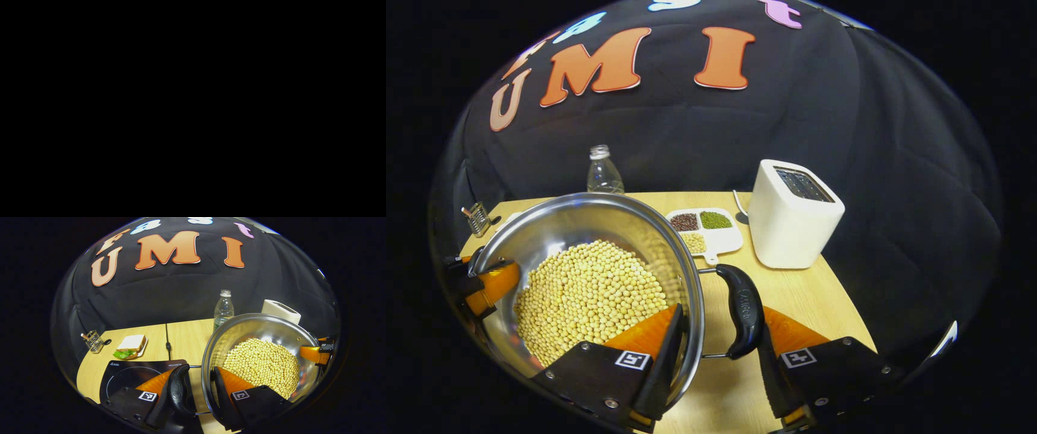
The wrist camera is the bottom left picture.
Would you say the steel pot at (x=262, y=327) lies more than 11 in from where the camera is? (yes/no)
no
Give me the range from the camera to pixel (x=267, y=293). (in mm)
543 mm
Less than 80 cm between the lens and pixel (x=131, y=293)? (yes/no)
yes
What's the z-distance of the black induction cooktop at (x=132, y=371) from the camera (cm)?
21.5 cm
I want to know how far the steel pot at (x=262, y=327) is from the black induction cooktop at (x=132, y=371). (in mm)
384 mm
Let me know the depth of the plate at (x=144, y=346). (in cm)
36.1 cm
